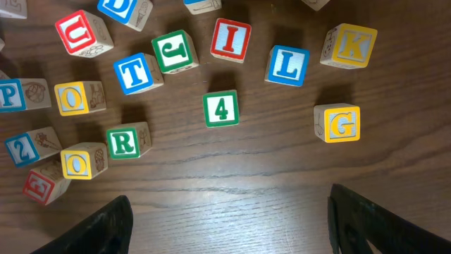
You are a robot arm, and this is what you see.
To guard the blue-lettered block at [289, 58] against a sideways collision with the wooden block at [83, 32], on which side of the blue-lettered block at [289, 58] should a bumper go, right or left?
Left.
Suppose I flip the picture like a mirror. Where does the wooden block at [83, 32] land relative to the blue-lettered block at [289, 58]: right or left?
Right.
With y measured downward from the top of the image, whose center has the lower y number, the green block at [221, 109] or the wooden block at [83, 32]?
The wooden block.
